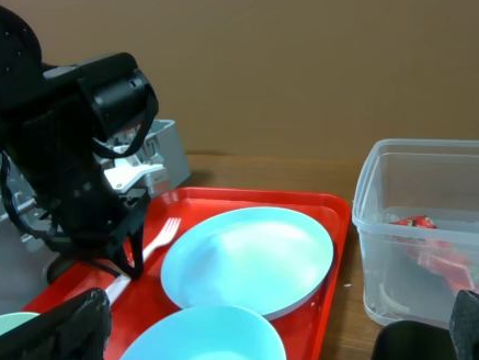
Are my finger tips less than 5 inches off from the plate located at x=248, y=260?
nope
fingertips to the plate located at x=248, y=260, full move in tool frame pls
left: 1.5 inches, then down: 7.2 inches, then forward: 10.0 inches
